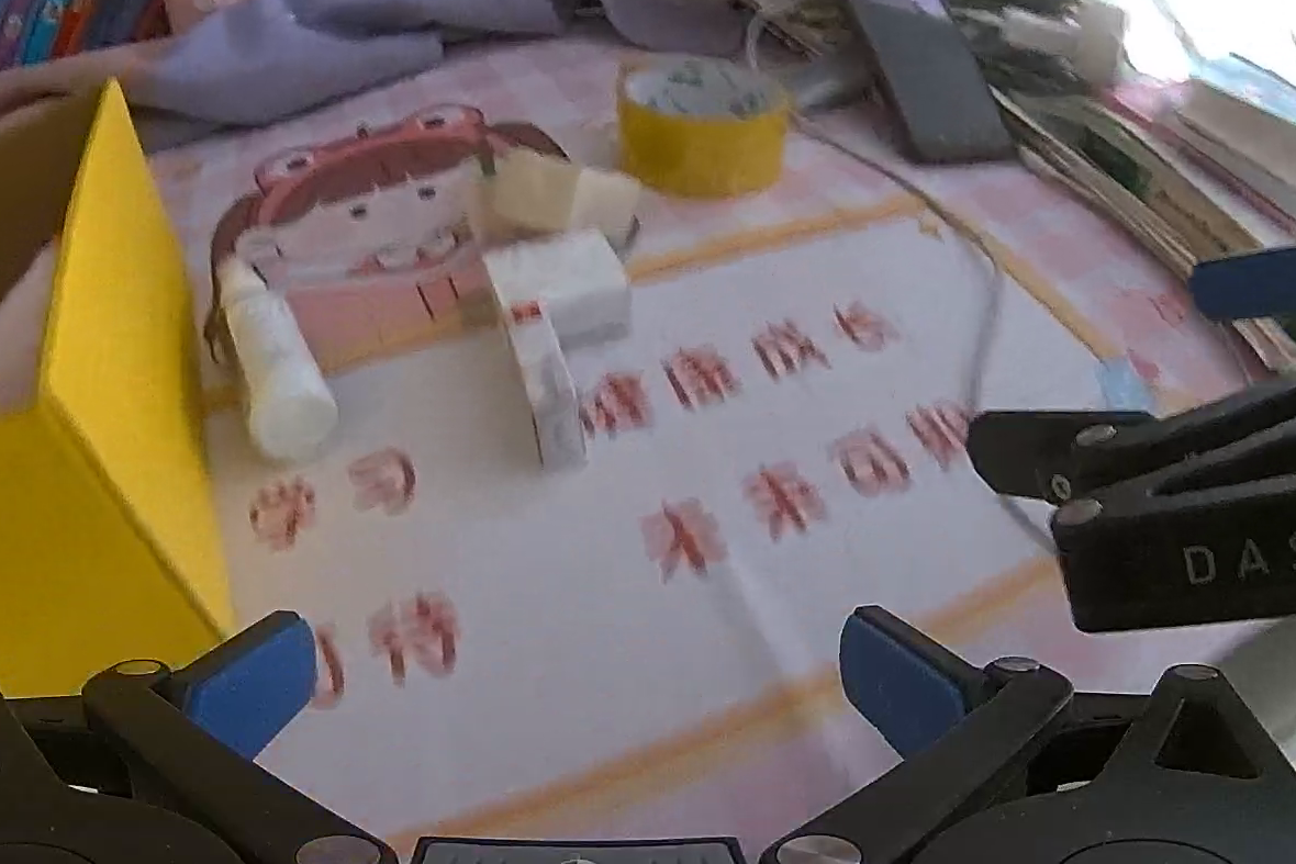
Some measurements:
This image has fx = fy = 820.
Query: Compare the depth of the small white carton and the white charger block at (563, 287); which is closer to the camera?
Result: small white carton
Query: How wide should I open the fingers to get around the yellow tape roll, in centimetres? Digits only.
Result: 8.4
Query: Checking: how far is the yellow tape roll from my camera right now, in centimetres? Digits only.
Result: 36.0
